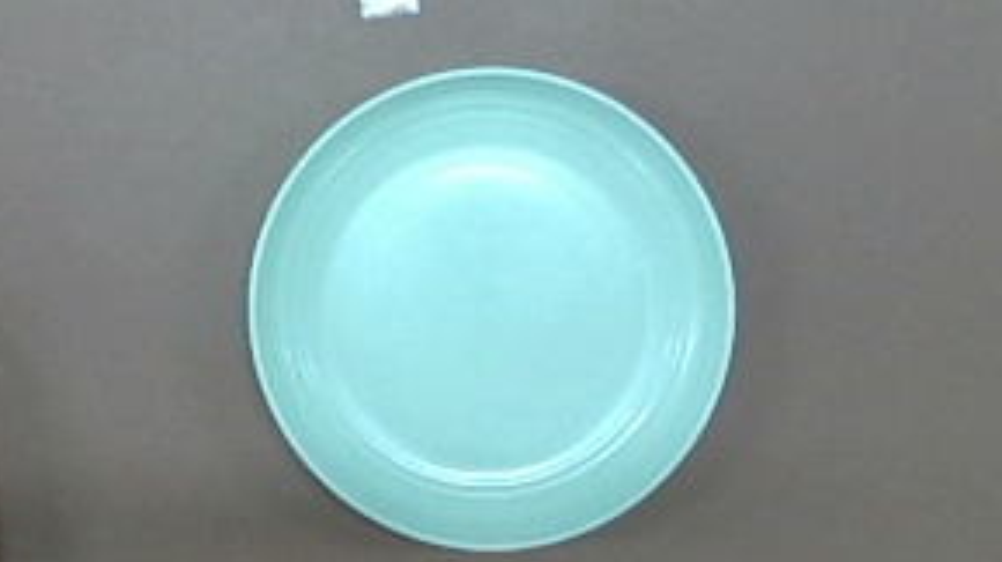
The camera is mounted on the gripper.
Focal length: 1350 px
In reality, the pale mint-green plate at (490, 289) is 7.7 inches wide.
